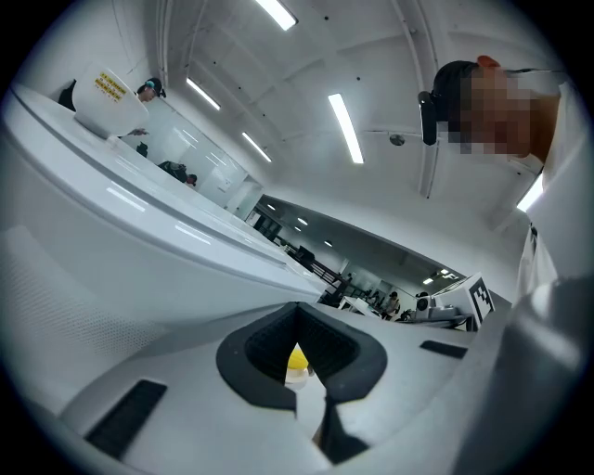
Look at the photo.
Looking at pixel (x=378, y=136) and pixel (x=260, y=131), the camera sits closer to pixel (x=378, y=136).
Going straight from pixel (x=378, y=136) to pixel (x=281, y=139) covers 321cm.
Pixel (x=323, y=243) and pixel (x=260, y=131) are 473cm apart.
Pixel (x=295, y=192) has a depth from the camera of 463cm.
Between pixel (x=323, y=243) and pixel (x=281, y=139), the one more in the foreground is pixel (x=281, y=139).
Looking through the camera, pixel (x=240, y=187) is about 502cm away.
